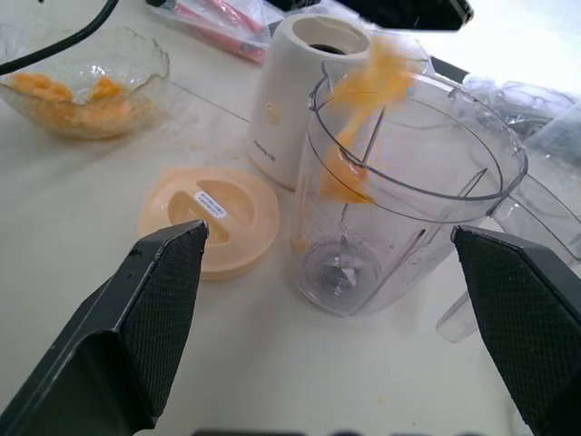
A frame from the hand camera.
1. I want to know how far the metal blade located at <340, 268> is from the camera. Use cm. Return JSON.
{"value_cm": 24.7}
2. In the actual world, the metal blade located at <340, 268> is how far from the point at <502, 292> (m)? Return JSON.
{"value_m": 0.170}
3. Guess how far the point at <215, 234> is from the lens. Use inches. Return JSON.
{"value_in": 12.4}
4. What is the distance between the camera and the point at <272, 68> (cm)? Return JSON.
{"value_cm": 33.5}
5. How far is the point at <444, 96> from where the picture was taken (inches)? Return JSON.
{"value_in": 9.1}
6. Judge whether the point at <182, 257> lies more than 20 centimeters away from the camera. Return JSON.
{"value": false}
